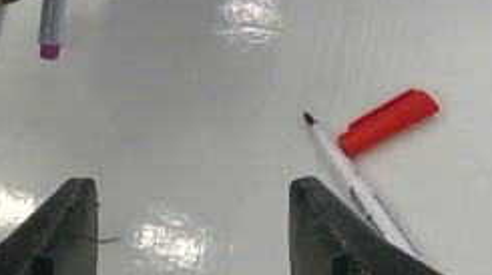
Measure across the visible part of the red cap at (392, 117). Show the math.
Physical size ~ 4.2 cm
Edge pixels: (340, 146), (430, 97)
Apparent size = sqrt((430 - 340)**2 + (146 - 97)**2) = 102 px
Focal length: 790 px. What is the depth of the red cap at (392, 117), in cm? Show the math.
Depth = focal length * physical size / apparent size = 790 * 4.2 / 102 = 32.5 cm
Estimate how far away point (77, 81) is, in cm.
37.4
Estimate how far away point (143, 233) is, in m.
0.35
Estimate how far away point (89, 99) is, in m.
0.37
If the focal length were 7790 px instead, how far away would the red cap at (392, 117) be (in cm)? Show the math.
Depth = focal length * physical size / apparent size = 7790 * 4.2 / 102 = 320.8 cm
